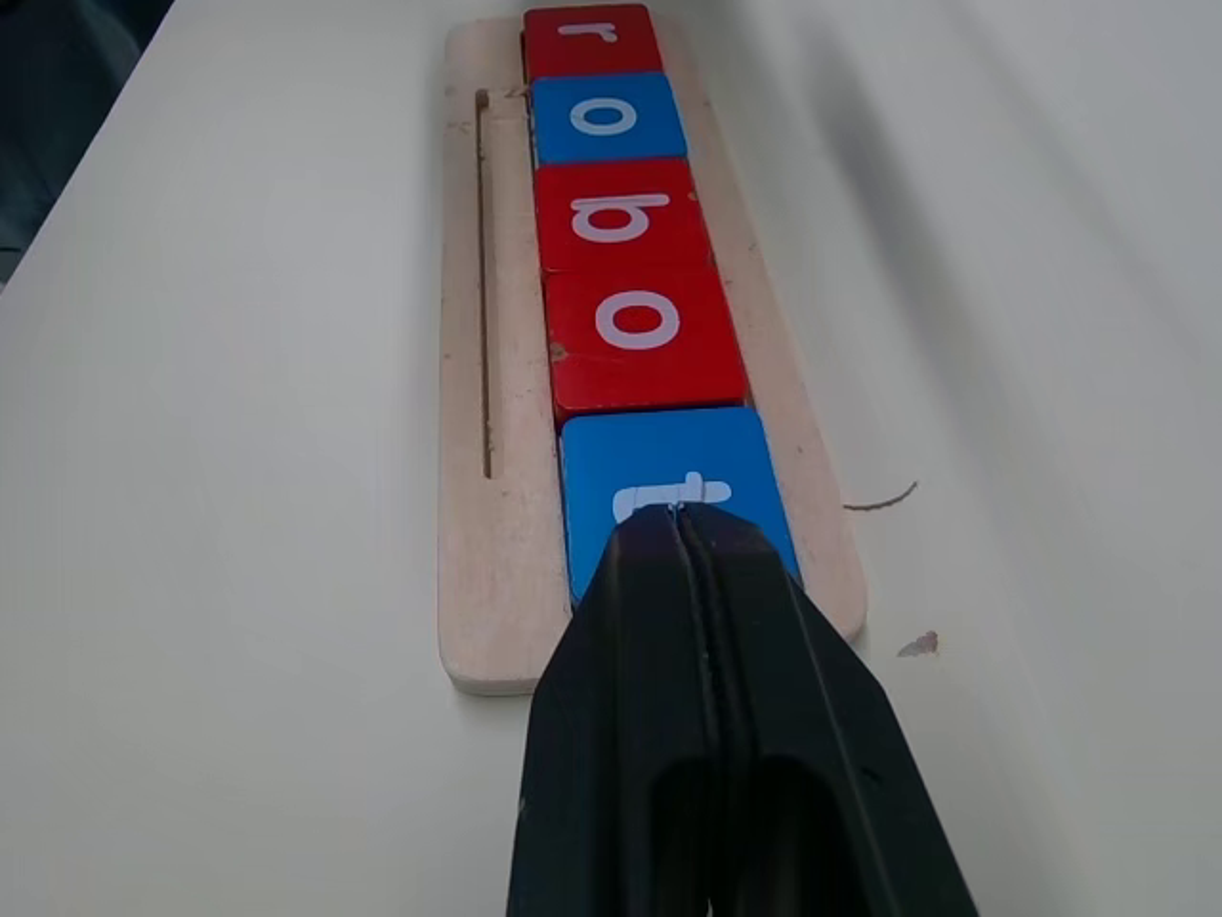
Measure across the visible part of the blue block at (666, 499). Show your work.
Real span ≈ 3.2 cm
Edges: (565, 508), (778, 490)
Apparent span = √((778 - 565)² + (508 - 490)²) = 214 px
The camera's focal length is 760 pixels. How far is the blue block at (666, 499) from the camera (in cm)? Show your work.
Depth = focal length × real span / apparent span = 760 × 3.2 / 214 = 11.4 cm
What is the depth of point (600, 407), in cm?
12.1
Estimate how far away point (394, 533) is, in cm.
12.9
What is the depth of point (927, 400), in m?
0.14
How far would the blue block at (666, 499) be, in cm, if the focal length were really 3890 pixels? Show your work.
Depth = focal length × real span / apparent span = 3890 × 3.2 / 214 = 58.2 cm
